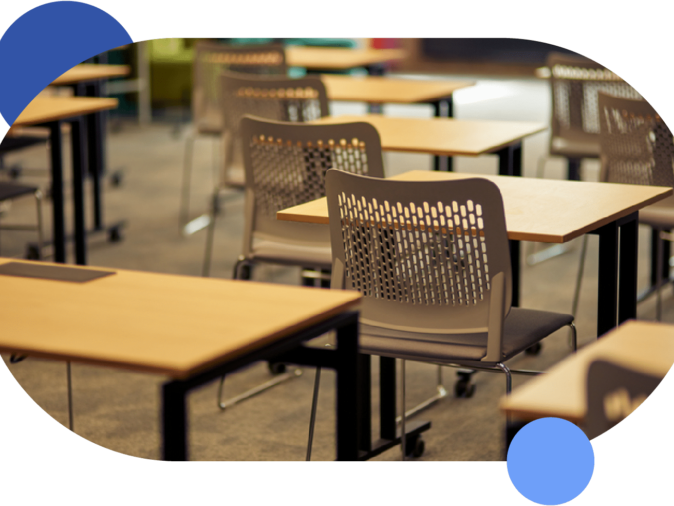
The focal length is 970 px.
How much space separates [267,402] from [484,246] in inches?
50.9

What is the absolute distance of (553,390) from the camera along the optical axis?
4.99 feet

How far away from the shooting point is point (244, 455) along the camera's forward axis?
307 cm

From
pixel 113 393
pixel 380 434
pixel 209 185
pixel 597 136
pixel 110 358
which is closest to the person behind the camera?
pixel 110 358

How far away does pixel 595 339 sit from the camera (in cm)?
376

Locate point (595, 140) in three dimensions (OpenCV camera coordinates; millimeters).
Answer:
(1317, -575, 4946)

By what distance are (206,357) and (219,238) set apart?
421cm

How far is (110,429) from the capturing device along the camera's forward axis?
326 centimetres

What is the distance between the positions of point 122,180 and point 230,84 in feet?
10.8

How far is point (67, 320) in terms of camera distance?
6.10 ft

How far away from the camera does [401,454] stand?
3033 millimetres

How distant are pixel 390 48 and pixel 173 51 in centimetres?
500

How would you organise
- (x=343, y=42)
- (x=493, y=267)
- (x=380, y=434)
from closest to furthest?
(x=493, y=267) → (x=380, y=434) → (x=343, y=42)

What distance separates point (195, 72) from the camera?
573cm

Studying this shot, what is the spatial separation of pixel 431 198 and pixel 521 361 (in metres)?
1.57

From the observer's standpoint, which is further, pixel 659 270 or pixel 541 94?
pixel 541 94

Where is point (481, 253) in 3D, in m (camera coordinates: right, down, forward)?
(0.37, 0.00, 2.48)

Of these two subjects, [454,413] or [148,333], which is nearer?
[148,333]

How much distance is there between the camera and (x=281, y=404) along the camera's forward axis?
3485mm

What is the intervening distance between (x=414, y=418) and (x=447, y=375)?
51 centimetres

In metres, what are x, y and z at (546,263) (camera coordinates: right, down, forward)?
(1.14, 0.06, 5.25)

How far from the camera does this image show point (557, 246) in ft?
18.2

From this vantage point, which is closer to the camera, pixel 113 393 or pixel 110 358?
pixel 110 358
